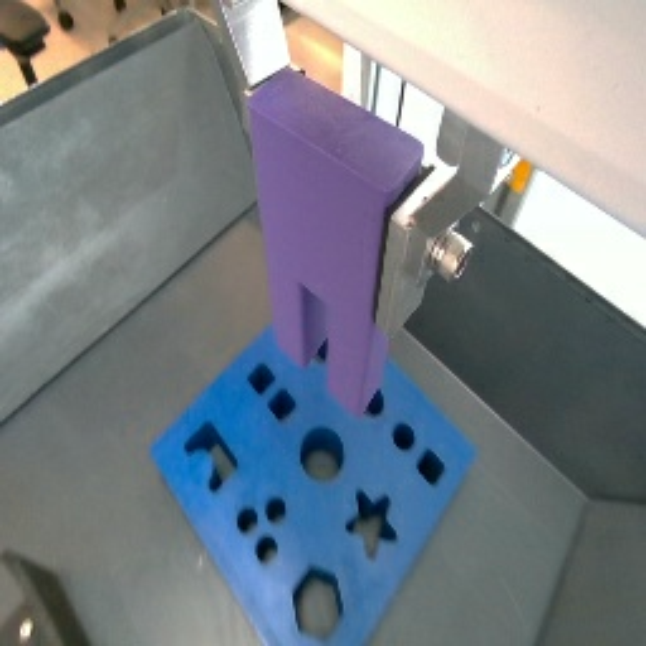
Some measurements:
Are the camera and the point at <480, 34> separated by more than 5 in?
No.
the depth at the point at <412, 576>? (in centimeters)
Its depth is about 38.0 cm.
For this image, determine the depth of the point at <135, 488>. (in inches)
The camera is 16.2 in from the point at <135, 488>.
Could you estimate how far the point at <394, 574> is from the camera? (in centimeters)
The depth is 33.5 cm.
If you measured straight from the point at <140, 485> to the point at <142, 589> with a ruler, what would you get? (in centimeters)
7.7 cm or so.
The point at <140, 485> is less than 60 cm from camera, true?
Yes.
